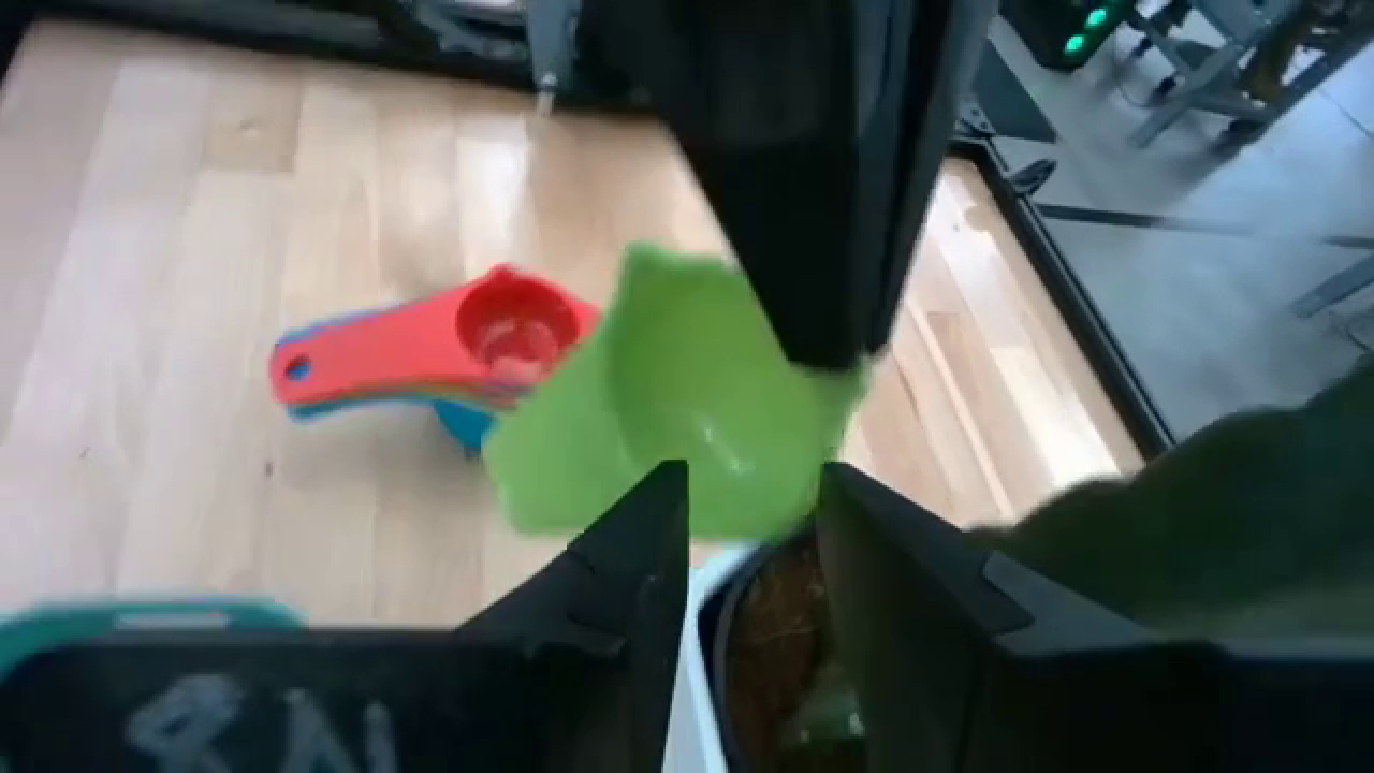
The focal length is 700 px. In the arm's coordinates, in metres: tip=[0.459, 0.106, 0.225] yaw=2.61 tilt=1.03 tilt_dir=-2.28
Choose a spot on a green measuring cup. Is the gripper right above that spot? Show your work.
Green measuring cup: pixel (670, 398)
Going straight down, the gripper lands at: (721, 540)
Error right in the picture ≈ -0.012 m
Error up in the picture ≈ 0.022 m
Picture right, in the arm's axes = (cos(yaw), sin(yaw)) = (cos(2.61), sin(2.61)) = (-0.862, 0.507)
Picture up, in the arm's axes = (-sin(yaw), cos(yaw)) = (-0.507, -0.862)
Move = error right × picture right + error up × picture up = -0.012 × (-0.862, 0.507) + 0.022 × (-0.507, -0.862) = (-0.001, -0.025) m
Target = tip + move = (0.459, 0.106) + (-0.001, -0.025) = (0.458, 0.081) m
Distance to move = √((-0.001)² + (-0.025)²) = 0.025 m
Lined up (within 0.02 m)? 0.025 ≥ 0.02, so no
